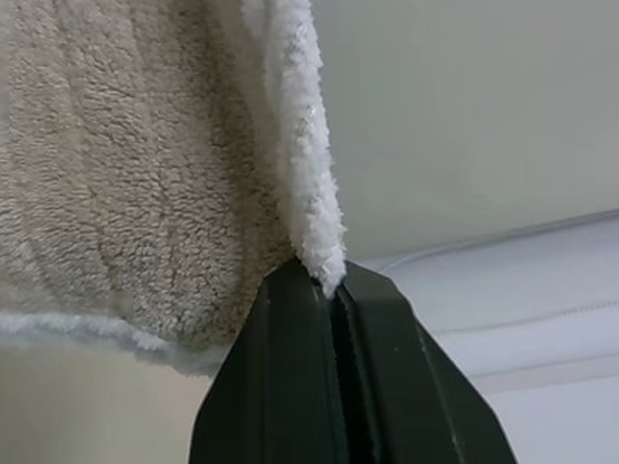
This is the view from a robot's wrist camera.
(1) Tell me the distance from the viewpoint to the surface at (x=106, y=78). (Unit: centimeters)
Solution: 9.6 cm
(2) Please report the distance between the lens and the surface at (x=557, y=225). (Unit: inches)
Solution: 33.5 in
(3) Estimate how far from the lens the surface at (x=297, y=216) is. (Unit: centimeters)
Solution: 8.2 cm
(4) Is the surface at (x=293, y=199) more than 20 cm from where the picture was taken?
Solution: No
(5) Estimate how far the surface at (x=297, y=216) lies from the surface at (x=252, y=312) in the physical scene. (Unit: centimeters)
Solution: 1.5 cm
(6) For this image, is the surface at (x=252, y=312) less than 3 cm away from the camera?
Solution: No
